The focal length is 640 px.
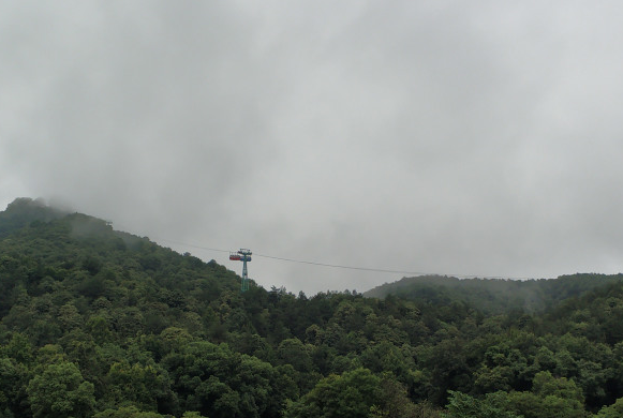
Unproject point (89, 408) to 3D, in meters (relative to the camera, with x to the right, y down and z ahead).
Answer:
(-19.69, 17.84, 55.61)

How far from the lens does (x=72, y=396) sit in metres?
54.9

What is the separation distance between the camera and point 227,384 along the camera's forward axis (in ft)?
247

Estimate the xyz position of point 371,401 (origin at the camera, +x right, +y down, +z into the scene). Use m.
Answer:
(4.89, 15.74, 50.71)

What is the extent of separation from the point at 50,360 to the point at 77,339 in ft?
41.6

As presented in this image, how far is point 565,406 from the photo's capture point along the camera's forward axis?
41.5m

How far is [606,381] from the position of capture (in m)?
75.9

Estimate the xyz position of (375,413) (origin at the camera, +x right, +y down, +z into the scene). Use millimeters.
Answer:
(5162, 16441, 49865)

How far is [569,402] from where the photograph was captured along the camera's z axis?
43.7 metres

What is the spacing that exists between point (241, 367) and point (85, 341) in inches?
741

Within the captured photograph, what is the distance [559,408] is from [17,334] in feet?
188

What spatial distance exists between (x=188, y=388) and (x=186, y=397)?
1.14 metres

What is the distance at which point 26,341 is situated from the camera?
69.7 m

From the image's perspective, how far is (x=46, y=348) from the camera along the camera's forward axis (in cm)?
6965

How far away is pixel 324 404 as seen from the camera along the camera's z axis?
51.5 m

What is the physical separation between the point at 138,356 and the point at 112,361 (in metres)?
4.30

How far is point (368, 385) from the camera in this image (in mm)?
51513
